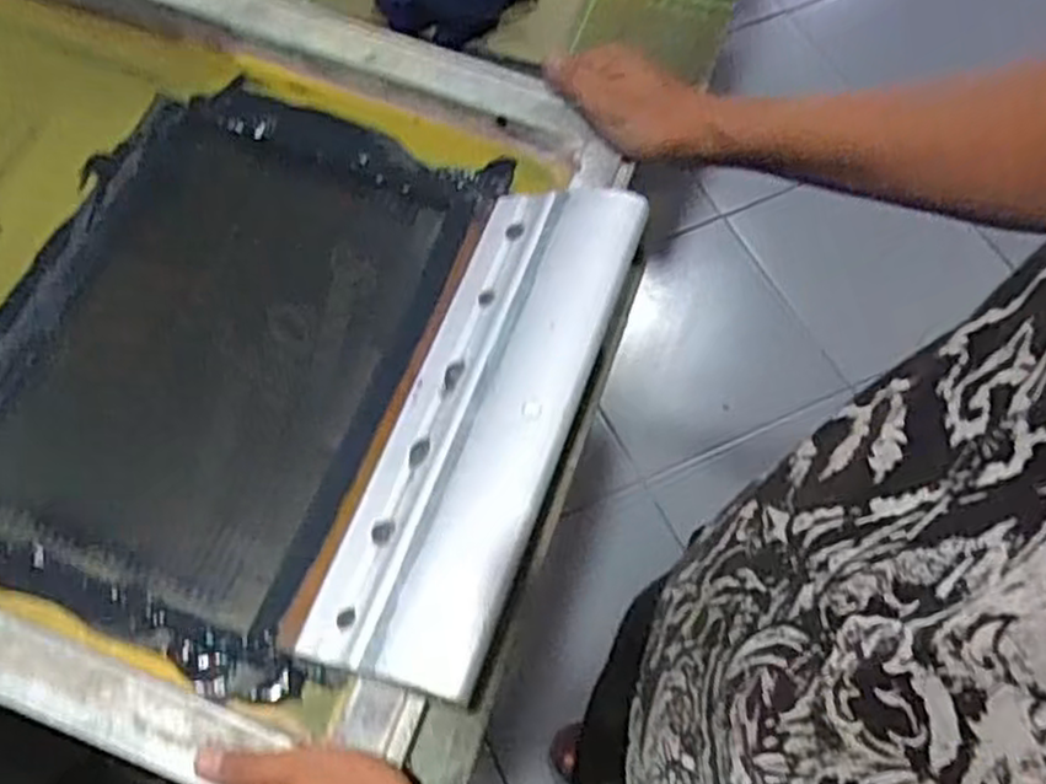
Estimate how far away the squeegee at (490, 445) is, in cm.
51.1
